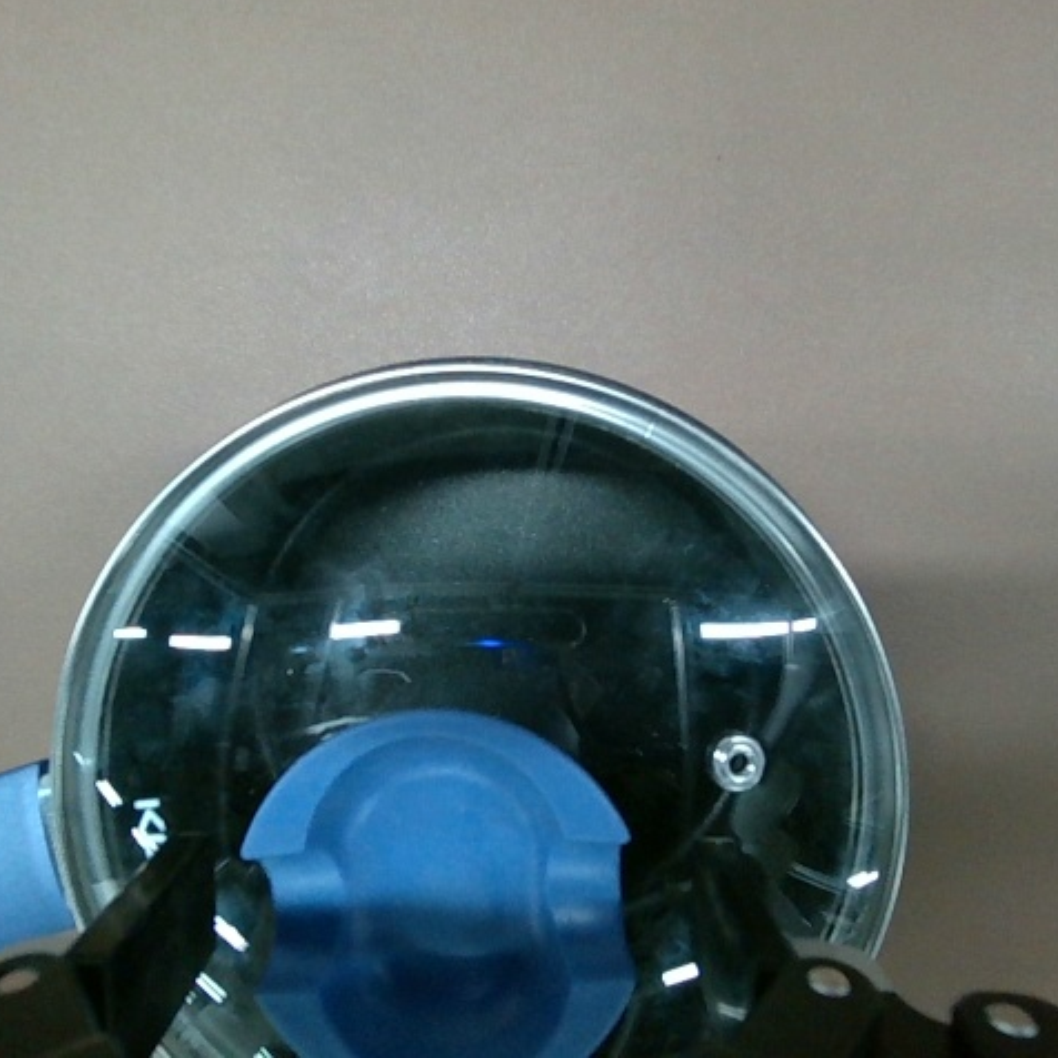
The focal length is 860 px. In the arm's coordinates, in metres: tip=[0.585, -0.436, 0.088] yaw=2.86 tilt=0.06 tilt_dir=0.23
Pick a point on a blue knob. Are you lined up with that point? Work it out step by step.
Blue knob: pixel (436, 859)
Spot straight below the gripper: (455, 859)
Gap right in the picture ~ 0.002 m
Gap up in the picture ~ 0.017 m
Picture right, in the arm's axes = (cos(yaw), sin(yaw)) = (cos(2.86), sin(2.86)) = (-0.961, 0.278)
Picture up, in the arm's axes = (-sin(yaw), cos(yaw)) = (-0.278, -0.961)
Move = gap right * picture right + gap up * picture up = 0.002 * (-0.961, 0.278) + 0.017 * (-0.278, -0.961) = (-0.007, -0.016) m
New position = tip + move = (0.585, -0.436) + (-0.007, -0.016) = (0.578, -0.452) m
Distance to move = sqrt((-0.007)**2 + (-0.016)**2) = 0.017 m
Lined up (within 0.02 m)? 0.017 < 0.02, so yes
